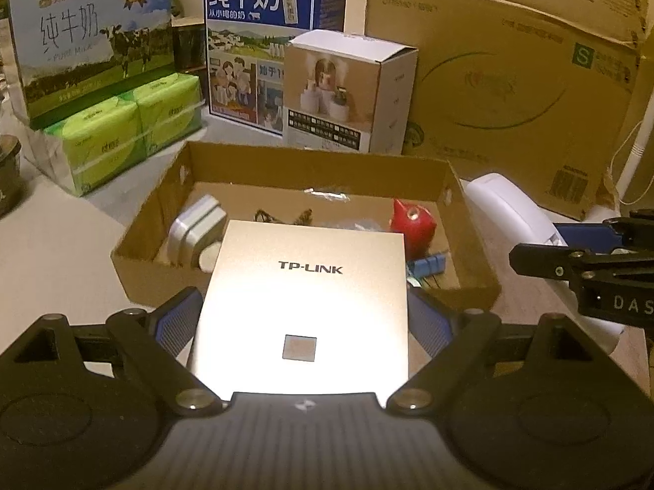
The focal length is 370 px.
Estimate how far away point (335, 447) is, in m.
0.048
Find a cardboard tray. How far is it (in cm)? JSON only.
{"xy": [246, 177], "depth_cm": 47.3}
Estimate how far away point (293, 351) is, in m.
0.127
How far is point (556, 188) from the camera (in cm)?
45.0
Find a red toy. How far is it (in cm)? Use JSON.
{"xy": [412, 220], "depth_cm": 34.5}
